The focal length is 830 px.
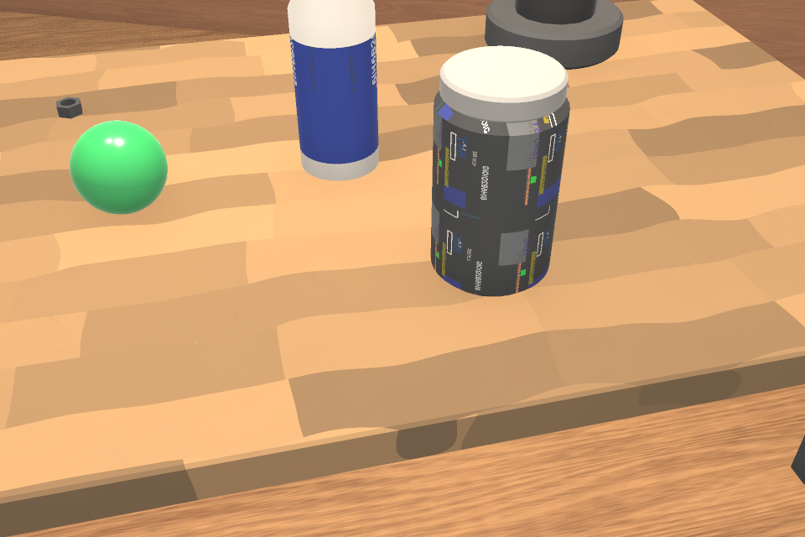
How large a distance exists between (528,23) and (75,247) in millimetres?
463

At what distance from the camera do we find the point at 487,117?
1.462 feet

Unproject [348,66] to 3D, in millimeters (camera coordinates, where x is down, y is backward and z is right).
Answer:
(-141, -579, -38)

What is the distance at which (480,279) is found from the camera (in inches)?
20.07

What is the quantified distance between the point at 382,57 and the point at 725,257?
1.316ft

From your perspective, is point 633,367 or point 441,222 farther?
point 441,222

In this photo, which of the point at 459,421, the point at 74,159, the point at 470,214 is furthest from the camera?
the point at 74,159

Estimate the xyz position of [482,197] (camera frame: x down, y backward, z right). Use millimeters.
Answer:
(-40, -474, 46)

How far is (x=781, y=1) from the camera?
2.657m

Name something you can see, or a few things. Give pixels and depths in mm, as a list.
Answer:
- jar [497, 168]: 460 mm

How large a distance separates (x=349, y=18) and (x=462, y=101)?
0.152m

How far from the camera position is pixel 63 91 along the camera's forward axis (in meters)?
0.756

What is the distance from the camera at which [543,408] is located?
45.8 centimetres

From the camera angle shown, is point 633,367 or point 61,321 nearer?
point 633,367

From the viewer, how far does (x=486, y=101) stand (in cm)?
44.0

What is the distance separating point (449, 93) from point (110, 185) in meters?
0.248

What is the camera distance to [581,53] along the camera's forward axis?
77.6cm

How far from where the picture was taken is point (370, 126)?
0.620 metres
